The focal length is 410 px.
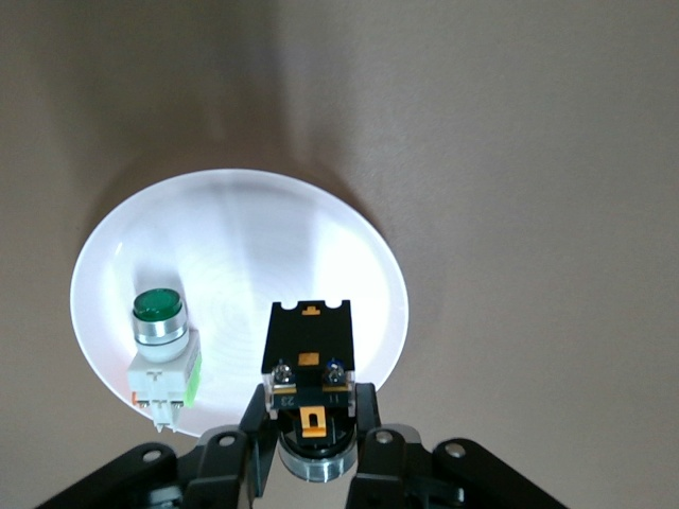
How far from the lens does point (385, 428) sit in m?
0.120

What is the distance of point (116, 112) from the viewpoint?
0.188 meters

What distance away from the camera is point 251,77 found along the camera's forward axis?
0.186 m

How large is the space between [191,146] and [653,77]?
23.0 cm

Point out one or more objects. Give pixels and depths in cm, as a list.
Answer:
- orange switch [308, 350]: 13.3 cm
- pale pink plate [265, 244]: 22.0 cm

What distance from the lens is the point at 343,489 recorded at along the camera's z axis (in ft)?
1.081

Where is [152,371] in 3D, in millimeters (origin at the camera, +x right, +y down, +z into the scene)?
(-100, 61, 214)

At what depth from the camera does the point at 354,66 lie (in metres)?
0.188

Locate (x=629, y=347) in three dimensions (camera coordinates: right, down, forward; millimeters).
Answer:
(202, 64, 285)

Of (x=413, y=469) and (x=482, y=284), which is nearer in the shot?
(x=413, y=469)

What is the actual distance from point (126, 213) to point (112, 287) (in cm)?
4.9

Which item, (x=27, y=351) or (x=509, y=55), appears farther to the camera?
(x=27, y=351)

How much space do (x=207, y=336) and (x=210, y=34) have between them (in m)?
0.162

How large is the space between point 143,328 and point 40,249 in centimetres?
7.1

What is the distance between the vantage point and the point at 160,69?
0.182 meters

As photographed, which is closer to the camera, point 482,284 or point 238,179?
point 238,179

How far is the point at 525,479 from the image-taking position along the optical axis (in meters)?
0.097

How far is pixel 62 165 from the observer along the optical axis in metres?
0.196
